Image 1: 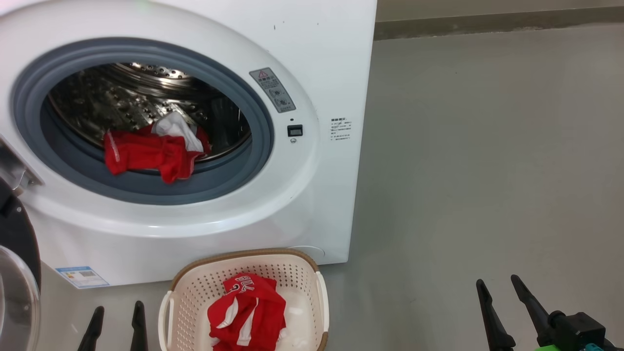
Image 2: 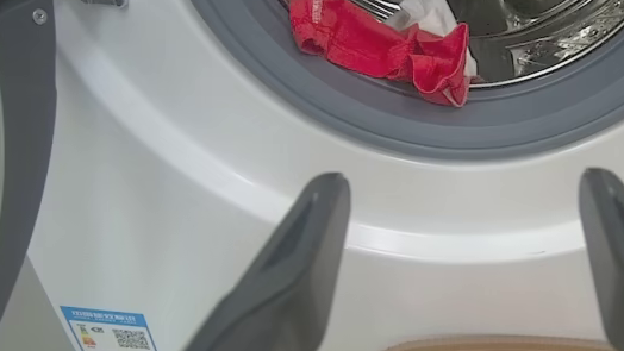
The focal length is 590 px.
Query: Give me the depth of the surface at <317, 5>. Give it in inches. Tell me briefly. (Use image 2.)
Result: Somewhere near 15.4 inches.
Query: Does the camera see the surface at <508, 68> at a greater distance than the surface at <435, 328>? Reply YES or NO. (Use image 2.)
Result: NO
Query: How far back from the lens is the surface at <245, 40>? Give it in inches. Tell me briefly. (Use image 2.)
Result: It's 14.0 inches away.
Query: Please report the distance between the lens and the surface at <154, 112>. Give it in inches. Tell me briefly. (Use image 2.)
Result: 15.6 inches.
